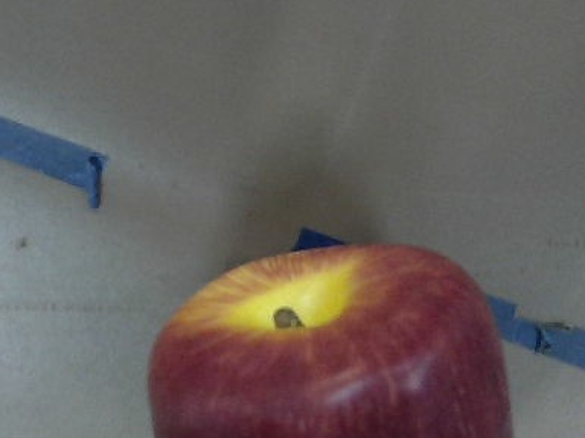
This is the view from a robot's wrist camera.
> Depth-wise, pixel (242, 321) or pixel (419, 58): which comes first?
Pixel (242, 321).
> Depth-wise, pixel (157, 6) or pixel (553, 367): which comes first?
Pixel (157, 6).
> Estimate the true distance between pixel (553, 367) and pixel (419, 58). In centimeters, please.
~8.8 cm.
